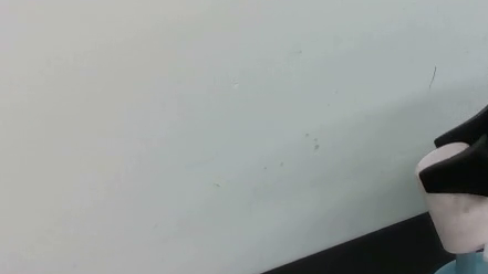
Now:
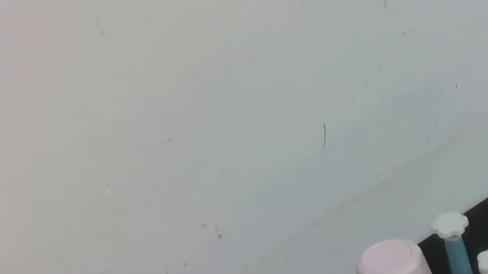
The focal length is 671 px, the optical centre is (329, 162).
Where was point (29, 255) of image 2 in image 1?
[159, 129]
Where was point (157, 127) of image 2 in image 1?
[294, 39]
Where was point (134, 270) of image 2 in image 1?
[240, 160]
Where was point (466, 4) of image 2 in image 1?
out of view
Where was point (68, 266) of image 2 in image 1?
[188, 145]
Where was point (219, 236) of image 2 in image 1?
[317, 148]
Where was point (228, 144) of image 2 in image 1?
[349, 67]
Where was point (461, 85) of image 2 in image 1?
out of view
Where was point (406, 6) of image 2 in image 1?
out of view
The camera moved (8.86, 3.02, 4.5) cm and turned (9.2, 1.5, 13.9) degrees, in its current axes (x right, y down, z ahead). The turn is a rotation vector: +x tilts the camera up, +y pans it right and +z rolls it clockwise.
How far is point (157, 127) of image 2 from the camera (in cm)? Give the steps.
Same point in image 1: (294, 39)
Lens distortion: small
Without the rotation = (294, 39) rotated by (-9.2, -1.5, -13.9) degrees = (262, 161)
Shift in x = 262 - 157 = 105 px
Pixels from centre = 262 - 329 = -67 px
Depth = (focal length × move right - pixels from centre × move ahead) / shift = (671 × 8.86 - (-67) × 4.5) / 105 = (5945.06 - (-301.5)) / 105 = 6246.56 / 105 = 59.5 cm
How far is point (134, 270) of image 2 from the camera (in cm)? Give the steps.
Same point in image 1: (240, 160)
Lens distortion: small
Without the rotation = (240, 160) rotated by (-9.2, -1.5, -13.9) degrees = (236, 292)
Shift in x = 236 - 134 = 102 px
Pixels from centre = 236 - 329 = -93 px
Depth = (focal length × move right - pixels from centre × move ahead) / shift = (671 × 8.86 - (-93) × 4.5) / 102 = (5945.06 - (-418.5)) / 102 = 6363.56 / 102 = 62.4 cm
